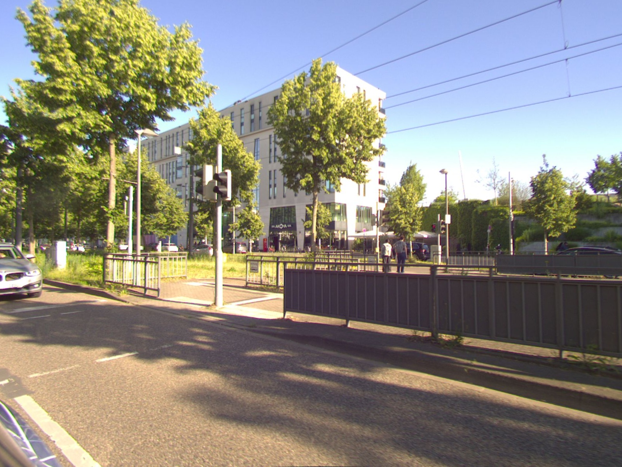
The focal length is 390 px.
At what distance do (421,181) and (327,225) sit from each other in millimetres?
28795

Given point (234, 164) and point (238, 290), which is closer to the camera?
point (238, 290)

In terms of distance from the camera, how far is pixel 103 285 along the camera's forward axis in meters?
12.1

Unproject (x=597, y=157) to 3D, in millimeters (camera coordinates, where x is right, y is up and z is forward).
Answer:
(35025, 9018, 46163)

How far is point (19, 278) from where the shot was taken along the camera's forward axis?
437 inches

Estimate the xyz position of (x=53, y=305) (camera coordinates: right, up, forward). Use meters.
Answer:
(-6.02, -1.64, 9.29)

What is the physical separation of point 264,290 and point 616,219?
135 feet

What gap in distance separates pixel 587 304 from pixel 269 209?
59.9m

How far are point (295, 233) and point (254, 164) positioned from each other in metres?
30.2

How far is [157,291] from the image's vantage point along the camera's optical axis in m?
10.2

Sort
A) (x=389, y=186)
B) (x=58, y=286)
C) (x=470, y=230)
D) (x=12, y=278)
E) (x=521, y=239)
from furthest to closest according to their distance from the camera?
(x=389, y=186)
(x=470, y=230)
(x=521, y=239)
(x=58, y=286)
(x=12, y=278)

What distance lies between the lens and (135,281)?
42.9ft

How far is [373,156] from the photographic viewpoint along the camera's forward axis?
72.2ft

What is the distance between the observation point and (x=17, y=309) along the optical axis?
890 centimetres

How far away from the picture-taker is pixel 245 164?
3062 centimetres

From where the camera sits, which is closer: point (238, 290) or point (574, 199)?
point (238, 290)

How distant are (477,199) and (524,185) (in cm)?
568

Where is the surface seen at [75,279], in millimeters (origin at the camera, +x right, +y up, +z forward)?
(-7707, -1463, 12995)

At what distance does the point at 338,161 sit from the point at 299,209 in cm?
3598

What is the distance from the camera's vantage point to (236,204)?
99.5ft

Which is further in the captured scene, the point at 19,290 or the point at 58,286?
the point at 58,286

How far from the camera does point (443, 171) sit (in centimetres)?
1737

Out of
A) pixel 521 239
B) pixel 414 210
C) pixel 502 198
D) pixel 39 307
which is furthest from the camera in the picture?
pixel 502 198
